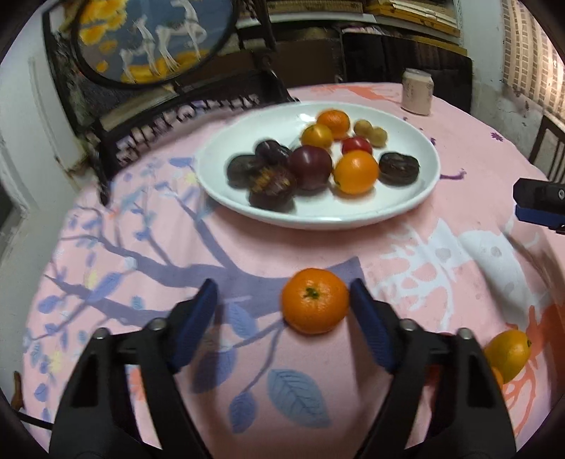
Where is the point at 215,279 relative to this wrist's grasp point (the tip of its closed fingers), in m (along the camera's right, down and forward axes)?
(-0.048, 0.005, 0.016)

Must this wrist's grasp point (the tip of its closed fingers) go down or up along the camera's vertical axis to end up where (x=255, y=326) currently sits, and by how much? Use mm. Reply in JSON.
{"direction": "down", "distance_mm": 29}

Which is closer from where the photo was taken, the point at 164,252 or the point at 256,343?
the point at 256,343

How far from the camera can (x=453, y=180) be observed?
0.625 feet

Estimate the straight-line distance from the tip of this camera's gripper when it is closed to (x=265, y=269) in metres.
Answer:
0.024

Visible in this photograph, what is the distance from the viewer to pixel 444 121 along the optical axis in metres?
0.304

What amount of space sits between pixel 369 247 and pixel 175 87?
38.0 cm

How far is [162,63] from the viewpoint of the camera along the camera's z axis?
24.5 centimetres

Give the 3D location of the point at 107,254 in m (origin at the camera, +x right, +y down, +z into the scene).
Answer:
(-0.200, 0.034, 0.186)

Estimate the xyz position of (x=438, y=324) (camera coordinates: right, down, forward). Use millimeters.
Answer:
(101, 66, 103)

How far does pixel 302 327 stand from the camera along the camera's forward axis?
0.106 meters

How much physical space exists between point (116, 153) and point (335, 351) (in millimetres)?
427

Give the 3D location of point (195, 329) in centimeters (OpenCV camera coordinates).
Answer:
(-3.8, 4.6, 8.0)

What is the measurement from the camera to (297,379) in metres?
0.099

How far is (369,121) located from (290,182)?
7.70 inches

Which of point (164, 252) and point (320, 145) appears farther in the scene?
point (320, 145)

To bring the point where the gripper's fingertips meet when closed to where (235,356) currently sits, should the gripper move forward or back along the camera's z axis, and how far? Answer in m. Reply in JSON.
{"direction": "back", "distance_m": 0.020}

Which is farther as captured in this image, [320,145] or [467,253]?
[320,145]

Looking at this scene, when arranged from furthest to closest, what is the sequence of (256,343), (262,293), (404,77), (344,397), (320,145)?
(404,77) > (320,145) > (262,293) > (256,343) > (344,397)

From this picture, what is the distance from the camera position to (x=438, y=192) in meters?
0.181

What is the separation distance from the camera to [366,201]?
0.174 m

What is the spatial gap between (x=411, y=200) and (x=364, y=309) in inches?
3.23

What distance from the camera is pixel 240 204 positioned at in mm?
142

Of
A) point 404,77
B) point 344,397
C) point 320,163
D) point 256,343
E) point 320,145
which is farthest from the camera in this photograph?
point 404,77

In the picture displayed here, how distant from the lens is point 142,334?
0.064 m

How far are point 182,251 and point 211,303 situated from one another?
0.088 m
